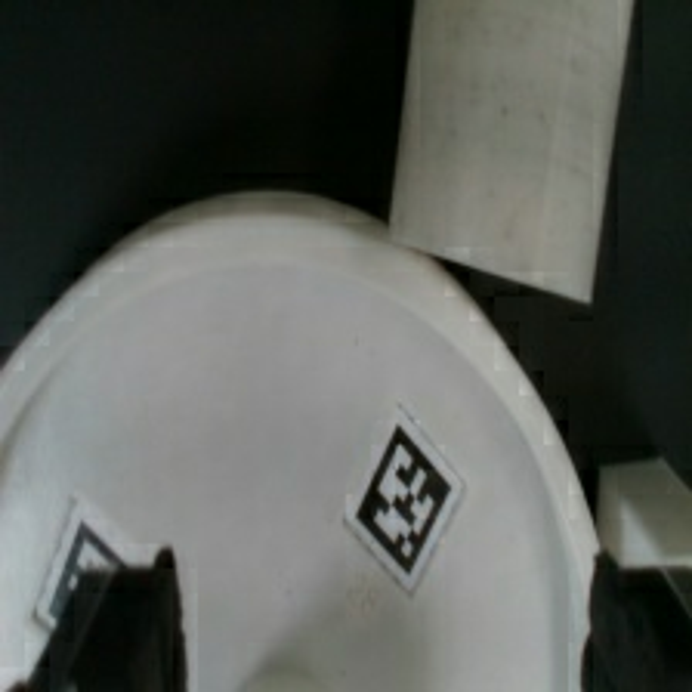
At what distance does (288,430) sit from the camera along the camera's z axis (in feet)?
0.421

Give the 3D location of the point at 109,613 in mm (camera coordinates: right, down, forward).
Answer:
(-35, 22, 71)

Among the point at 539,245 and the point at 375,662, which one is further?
the point at 375,662

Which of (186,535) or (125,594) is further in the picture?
(186,535)

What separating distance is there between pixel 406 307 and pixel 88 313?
7.3 cm

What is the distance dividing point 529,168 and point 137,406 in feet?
0.320

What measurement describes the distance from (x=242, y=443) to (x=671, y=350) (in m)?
0.126

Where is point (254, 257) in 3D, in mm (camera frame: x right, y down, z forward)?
(-22, -11, 114)

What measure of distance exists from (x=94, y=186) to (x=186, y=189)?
2.3cm

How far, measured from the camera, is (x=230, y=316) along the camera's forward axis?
0.122 meters

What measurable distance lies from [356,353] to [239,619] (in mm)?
55

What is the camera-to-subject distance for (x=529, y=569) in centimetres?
13.9

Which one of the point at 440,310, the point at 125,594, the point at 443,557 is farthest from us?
the point at 443,557

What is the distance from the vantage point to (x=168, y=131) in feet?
0.404

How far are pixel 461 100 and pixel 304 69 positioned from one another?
4.8 cm

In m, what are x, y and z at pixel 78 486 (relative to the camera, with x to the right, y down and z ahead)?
(-0.071, 0.021, 0.128)

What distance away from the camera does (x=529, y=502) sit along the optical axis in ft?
0.444

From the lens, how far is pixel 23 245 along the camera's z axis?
0.126 m

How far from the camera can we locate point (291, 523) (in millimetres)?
133

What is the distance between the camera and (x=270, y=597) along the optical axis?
0.449 feet

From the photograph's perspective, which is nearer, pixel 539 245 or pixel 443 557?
pixel 539 245

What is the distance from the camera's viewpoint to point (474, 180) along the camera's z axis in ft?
0.290

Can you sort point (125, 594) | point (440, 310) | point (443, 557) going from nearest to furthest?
point (125, 594) → point (440, 310) → point (443, 557)
